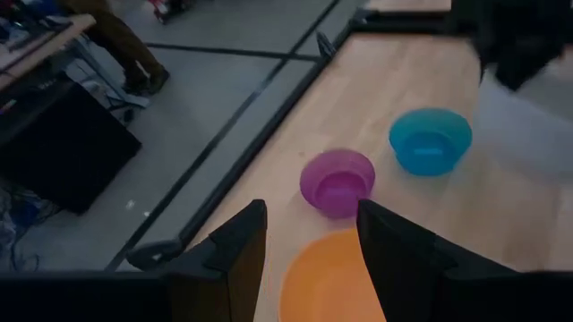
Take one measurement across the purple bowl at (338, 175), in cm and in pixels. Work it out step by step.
True size ≈ 11.4 cm
Edge pixels: (317, 209), (357, 153)
Size in the image = √((357 − 317)² + (209 − 153)²) = 69 px
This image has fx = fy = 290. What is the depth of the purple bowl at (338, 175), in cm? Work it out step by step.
Distance = focal length × true size ÷ size in the image = 290 × 11.4 ÷ 69 = 47.9 cm
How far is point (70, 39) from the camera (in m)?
1.772
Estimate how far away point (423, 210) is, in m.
0.427
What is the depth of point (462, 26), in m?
0.332
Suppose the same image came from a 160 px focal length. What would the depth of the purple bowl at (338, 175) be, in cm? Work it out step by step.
Distance = focal length × true size ÷ size in the image = 160 × 11.4 ÷ 69 = 26.4 cm
